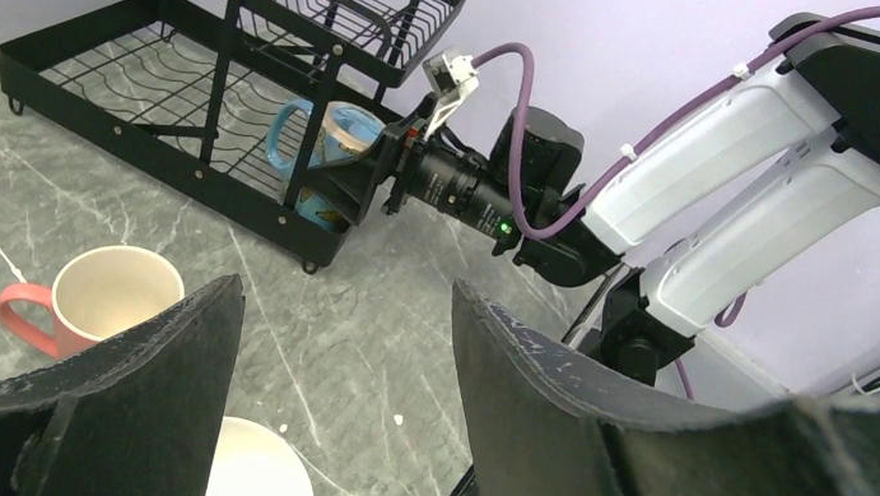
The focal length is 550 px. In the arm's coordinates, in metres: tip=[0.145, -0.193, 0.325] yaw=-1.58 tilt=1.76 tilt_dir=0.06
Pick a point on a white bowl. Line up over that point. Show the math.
White bowl: at (259, 495)
Spot straight below the gripper: below the image
Gap right in the image ≈ 0.032 m
Gap up in the image ≈ 0.066 m
Image right, in the arm's axes = (cos(yaw), sin(yaw)) = (cos(-1.58), sin(-1.58)) = (-0.009, -1.000)
Image up, in the arm's axes = (-sin(yaw), cos(yaw)) = (1.000, -0.009)
Move = gap right × image right + gap up × image up = 0.032 × (-0.009, -1.000) + 0.066 × (1.000, -0.009) = (0.066, -0.033) m
Goal = tip + move = (0.145, -0.193) + (0.066, -0.033) = (0.211, -0.226) m
Distance to move = √(0.066² + (-0.033)²) = 0.074 m
Already lined up (within 0.02 m)? 0.074 ≥ 0.02, so no
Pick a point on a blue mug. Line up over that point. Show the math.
Blue mug: at (348, 133)
Spot straight below the gripper: below the image
Gap right in the image ≈ 0.045 m
Gap up in the image ≈ 0.370 m
Image right, in the arm's axes = (cos(yaw), sin(yaw)) = (cos(-1.58), sin(-1.58)) = (-0.009, -1.000)
Image up, in the arm's axes = (-sin(yaw), cos(yaw)) = (1.000, -0.009)
Move = gap right × image right + gap up × image up = 0.045 × (-0.009, -1.000) + 0.370 × (1.000, -0.009) = (0.370, -0.048) m
Goal = tip + move = (0.145, -0.193) + (0.370, -0.048) = (0.515, -0.241) m
Distance to move = √(0.370² + (-0.048)²) = 0.373 m
Already lined up (within 0.02 m)? 0.373 ≥ 0.02, so no
